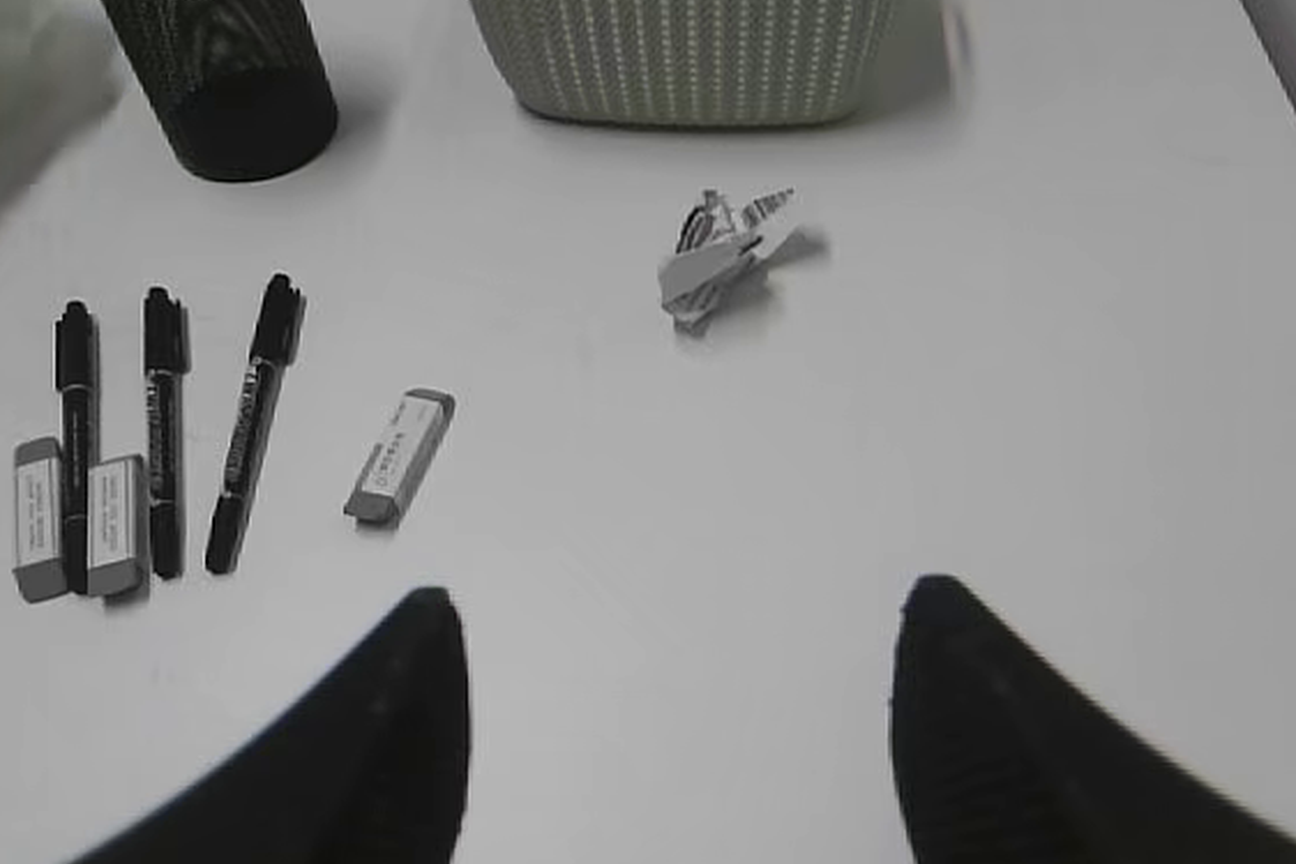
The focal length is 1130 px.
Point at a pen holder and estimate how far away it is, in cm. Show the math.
Position in the image: (213, 44)
Opposite edges: (131, 67), (304, 10)
Size in pixels = sqrt((304 - 131)^2 + (67 - 10)^2) = 182 px
Real size: about 7.4 cm
Distance from the camera = focal length * real size / size in pixels = 1130 * 7.4 / 182 = 45.9 cm
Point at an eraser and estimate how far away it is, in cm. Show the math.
Position in the image: (400, 452)
Opposite edges: (374, 444), (427, 471)
Size in pixels = sqrt((427 - 374)^2 + (471 - 444)^2) = 59 px
Real size: about 2.1 cm
Distance from the camera = focal length * real size / size in pixels = 1130 * 2.1 / 59 = 40.2 cm
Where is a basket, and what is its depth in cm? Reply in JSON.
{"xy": [695, 21], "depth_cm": 46.7}
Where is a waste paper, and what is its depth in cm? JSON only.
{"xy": [722, 256], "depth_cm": 43.3}
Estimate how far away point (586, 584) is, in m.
0.376
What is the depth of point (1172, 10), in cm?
56.2
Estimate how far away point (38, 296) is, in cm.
46.8
